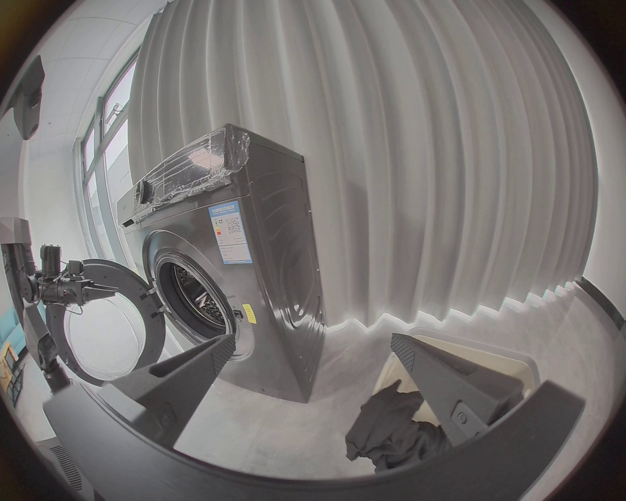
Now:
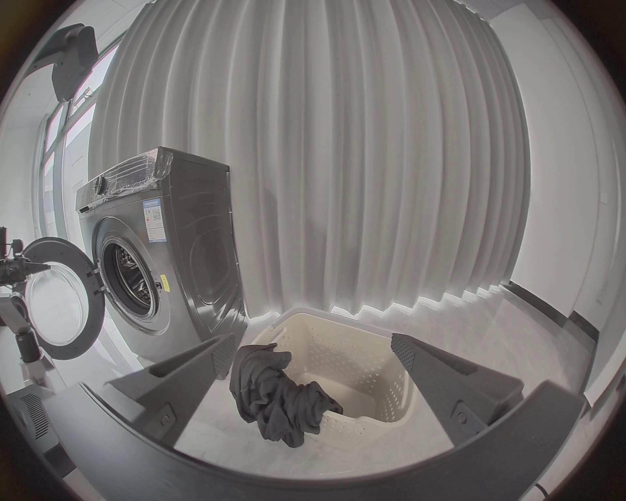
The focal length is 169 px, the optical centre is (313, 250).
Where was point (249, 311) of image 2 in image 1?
[327, 320]
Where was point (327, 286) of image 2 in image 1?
[418, 291]
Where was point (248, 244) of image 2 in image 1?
[330, 246]
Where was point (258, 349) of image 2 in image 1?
[390, 395]
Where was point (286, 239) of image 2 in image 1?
[376, 240]
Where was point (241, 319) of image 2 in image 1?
[321, 330]
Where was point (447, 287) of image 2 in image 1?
[532, 286]
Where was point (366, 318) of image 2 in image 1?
[453, 324]
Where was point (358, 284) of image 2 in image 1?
[452, 287]
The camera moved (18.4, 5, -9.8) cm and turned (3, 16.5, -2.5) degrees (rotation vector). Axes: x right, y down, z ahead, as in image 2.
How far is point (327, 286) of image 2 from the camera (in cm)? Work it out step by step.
Same point in image 1: (418, 291)
Lens distortion: too large to triangulate
Depth: about 87.3 cm
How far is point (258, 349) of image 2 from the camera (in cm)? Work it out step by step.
Same point in image 1: (390, 395)
Lens distortion: too large to triangulate
Depth: about 33.9 cm
